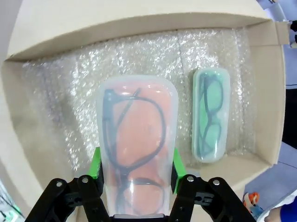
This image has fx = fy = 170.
Is the spot at 209,38 in front of the spot at 96,176, as seen from the camera? Yes or no?
No.

Estimate how far from the lens the spot at 139,199 is. Answer in centimeters.
13.1

What's the front-to-back distance from the spot at 186,209 to the spot at 204,118, relative to the camera in centimeters?
17.8

Depth of the spot at 260,46 from the viewer in centimeters?
21.9

Depth estimate for the spot at 181,144, please. Answer in centimeters.
28.5

